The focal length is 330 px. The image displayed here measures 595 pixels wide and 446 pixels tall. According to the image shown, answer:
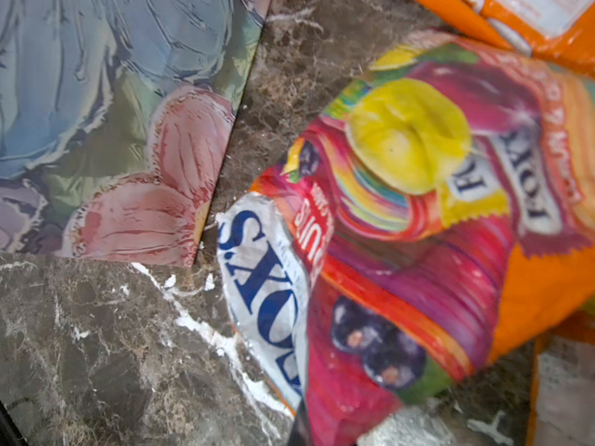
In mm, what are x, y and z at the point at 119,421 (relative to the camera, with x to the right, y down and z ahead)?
(-124, 131, 245)

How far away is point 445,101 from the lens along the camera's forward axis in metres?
0.081

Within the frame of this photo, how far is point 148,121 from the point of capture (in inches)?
6.63

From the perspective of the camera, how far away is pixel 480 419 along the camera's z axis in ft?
0.393

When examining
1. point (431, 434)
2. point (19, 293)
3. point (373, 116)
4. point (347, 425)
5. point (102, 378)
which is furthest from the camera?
point (19, 293)

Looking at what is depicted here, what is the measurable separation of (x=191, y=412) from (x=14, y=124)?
0.542 ft

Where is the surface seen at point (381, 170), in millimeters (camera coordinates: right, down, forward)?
(21, -12, 80)

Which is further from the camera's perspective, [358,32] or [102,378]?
[102,378]

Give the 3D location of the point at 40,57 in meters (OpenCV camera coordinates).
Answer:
(-0.095, -0.058, 0.132)

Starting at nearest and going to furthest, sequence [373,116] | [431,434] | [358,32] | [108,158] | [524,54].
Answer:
[373,116]
[524,54]
[431,434]
[108,158]
[358,32]

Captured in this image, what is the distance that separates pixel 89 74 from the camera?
14.5 cm

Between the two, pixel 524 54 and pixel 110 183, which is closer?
pixel 524 54

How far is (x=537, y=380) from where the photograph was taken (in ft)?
0.329

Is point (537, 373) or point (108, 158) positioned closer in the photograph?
point (537, 373)

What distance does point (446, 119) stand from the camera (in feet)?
0.259

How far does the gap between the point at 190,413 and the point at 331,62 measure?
0.693ft

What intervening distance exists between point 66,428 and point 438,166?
345 mm

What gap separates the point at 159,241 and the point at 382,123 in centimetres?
15.2

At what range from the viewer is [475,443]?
11.9 cm

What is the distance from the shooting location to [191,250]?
218mm

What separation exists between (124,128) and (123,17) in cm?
4.3

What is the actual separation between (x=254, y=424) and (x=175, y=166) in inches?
5.40

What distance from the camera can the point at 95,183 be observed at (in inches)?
6.22
